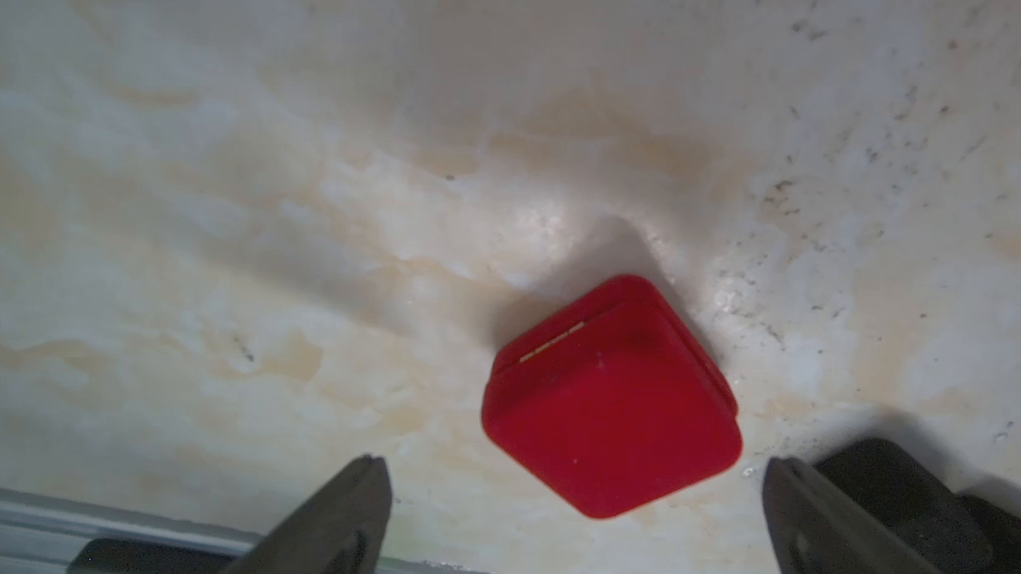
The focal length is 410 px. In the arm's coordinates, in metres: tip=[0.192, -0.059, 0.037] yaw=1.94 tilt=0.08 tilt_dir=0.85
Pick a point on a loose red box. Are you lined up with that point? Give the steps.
Loose red box: at (611, 401)
Spot straight below the gripper: (562, 429)
Offset right in the image ≈ 0.012 m
Offset up in the image ≈ 0.011 m
Image right, in the arm's axes = (cos(yaw), sin(yaw)) = (cos(1.94), sin(1.94)) = (-0.361, 0.933)
Image up, in the arm's axes = (-sin(yaw), cos(yaw)) = (-0.933, -0.361)
Move = offset right * image right + offset up * image up = 0.012 * (-0.361, 0.933) + 0.011 * (-0.933, -0.361) = (-0.015, 0.007) m
Goal = tip + move = (0.192, -0.059) + (-0.015, 0.007) = (0.177, -0.052) m
Length of the move = sqrt((-0.015)^2 + 0.007^2) = 0.017 m
Lined up (within 0.02 m)? 0.017 < 0.02, so yes
